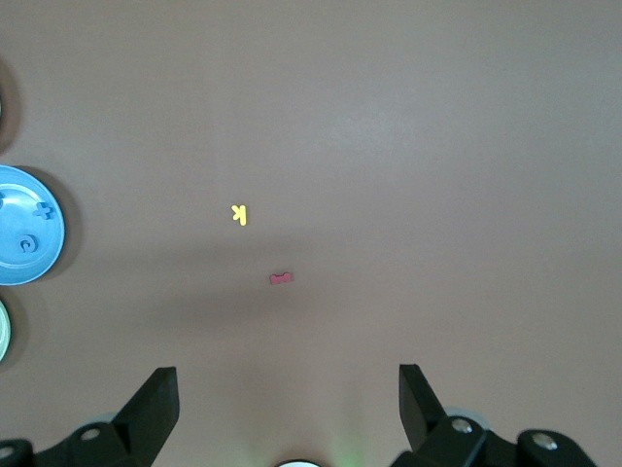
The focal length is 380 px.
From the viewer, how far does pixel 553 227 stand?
2.108ft

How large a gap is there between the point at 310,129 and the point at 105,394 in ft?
1.97

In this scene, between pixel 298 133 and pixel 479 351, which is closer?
pixel 298 133

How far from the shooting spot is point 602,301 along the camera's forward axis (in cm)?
66.4

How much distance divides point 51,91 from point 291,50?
1.290 ft

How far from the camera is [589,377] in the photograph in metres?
0.69

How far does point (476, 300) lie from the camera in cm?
66.1

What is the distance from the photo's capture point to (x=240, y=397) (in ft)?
2.25

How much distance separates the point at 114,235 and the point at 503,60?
70.7cm

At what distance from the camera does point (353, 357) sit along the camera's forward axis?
67.5cm

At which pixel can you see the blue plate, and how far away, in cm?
[24, 210], 62.4 cm

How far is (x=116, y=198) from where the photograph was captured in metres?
0.63

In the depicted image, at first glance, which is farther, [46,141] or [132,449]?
[46,141]

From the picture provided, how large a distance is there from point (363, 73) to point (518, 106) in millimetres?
260

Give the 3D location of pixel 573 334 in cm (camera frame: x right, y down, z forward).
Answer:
(47.1, 17.9, 67.3)

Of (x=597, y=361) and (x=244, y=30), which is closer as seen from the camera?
(x=244, y=30)

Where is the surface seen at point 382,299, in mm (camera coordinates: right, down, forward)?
(122, 112, 659)

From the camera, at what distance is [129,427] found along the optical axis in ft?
0.37
